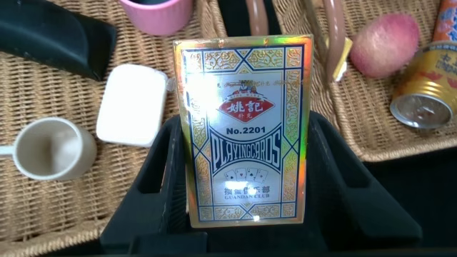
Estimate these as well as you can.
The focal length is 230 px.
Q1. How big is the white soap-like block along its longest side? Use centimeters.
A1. 8.4 centimetres

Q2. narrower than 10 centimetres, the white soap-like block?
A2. yes

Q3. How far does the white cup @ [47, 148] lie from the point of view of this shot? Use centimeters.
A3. 22.9 centimetres

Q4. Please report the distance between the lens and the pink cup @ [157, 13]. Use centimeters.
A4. 23.9 centimetres

